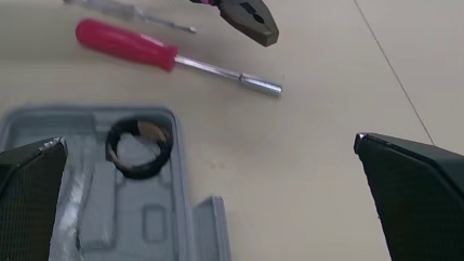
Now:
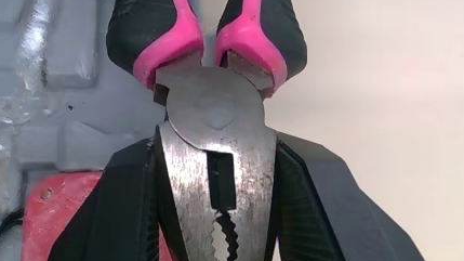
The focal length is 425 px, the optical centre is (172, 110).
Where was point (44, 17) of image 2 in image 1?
[78, 200]
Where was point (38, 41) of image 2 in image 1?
[73, 217]
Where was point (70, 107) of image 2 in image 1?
out of view
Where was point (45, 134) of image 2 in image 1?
out of view
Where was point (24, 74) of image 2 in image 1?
[63, 241]
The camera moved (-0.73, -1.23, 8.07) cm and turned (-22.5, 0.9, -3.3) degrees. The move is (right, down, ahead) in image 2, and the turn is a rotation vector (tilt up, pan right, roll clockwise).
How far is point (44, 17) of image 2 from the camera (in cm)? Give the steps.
In image 1: (78, 200)
Lens distortion: small
With the camera's turn undone = (78, 200) rotated by (22.5, -0.9, 3.3) degrees = (71, 25)
Parallax in x = 71 - 44 = 27 px
Pixels from centre = 71 - 172 = -101 px
Depth = (focal length × move right - pixels from centre × move ahead) / parallax = (425 × (-0.73) - (-101) × 8.07) / 27 = (-310.25 - (-815.07)) / 27 = 504.82 / 27 = 18.7 cm
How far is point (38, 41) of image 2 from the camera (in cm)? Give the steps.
In image 1: (73, 217)
Lens distortion: small
With the camera's turn undone = (73, 217) rotated by (22.5, -0.9, 3.3) degrees = (67, 42)
Parallax in x = 67 - 38 = 29 px
Pixels from centre = 67 - 172 = -105 px
Depth = (focal length × move right - pixels from centre × move ahead) / parallax = (425 × (-0.73) - (-105) × 8.07) / 29 = (-310.25 - (-847.35)) / 29 = 537.1 / 29 = 18.5 cm
